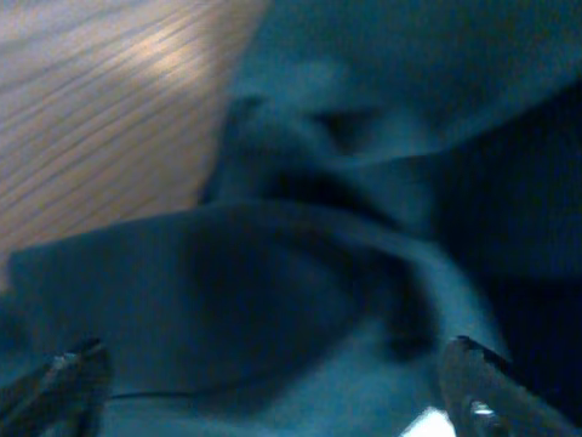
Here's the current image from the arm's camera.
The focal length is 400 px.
From the look of it, pixel (342, 172) is 0.171 m from the camera.
From the look of it, pixel (354, 205) is 0.171 m from the camera.
From the look of it, pixel (203, 125) is 0.164 m from the camera.
From the look of it, pixel (517, 414) is 0.069 m from the camera.
